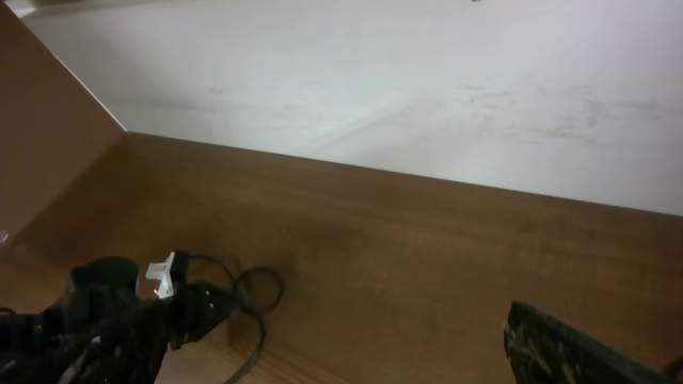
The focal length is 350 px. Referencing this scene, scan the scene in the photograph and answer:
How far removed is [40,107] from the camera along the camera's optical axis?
3.000 feet

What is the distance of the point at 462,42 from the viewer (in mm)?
448

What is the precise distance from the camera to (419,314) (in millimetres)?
511

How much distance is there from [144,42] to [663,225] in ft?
3.224

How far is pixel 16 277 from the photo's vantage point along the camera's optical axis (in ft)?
2.585

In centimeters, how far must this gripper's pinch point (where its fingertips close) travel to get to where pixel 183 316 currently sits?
44.0

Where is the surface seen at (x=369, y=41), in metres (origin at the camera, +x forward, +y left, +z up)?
(0.503, -0.046, 0.219)

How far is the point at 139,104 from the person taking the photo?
936mm

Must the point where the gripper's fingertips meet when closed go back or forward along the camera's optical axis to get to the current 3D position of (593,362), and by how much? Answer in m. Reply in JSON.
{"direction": "back", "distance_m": 0.032}

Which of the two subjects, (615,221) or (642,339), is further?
(615,221)

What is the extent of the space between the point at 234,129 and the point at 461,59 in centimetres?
56.4

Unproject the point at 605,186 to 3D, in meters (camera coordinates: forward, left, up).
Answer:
(0.525, -0.409, 0.008)

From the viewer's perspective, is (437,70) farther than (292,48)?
No

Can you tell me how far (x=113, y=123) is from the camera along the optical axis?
1080 mm

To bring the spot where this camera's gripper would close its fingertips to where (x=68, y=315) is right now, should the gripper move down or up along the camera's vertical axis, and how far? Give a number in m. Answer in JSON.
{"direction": "down", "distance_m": 0.098}

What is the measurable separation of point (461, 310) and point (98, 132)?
1117 millimetres

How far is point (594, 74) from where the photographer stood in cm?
41.1

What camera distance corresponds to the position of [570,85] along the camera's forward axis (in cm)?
43.3

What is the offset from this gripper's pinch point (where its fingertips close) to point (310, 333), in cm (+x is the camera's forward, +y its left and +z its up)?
(44.0, 4.4, -18.5)

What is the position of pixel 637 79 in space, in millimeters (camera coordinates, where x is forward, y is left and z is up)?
(397, -346, 130)

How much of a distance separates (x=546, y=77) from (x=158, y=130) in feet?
3.230

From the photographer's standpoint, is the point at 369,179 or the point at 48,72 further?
the point at 48,72

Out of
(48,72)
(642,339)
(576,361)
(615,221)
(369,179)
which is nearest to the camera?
(576,361)

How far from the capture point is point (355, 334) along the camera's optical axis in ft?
1.691

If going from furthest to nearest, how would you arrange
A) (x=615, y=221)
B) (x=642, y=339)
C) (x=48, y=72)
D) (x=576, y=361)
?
1. (x=48, y=72)
2. (x=615, y=221)
3. (x=642, y=339)
4. (x=576, y=361)

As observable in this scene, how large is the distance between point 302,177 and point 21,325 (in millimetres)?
504

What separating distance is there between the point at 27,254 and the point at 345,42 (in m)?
0.910
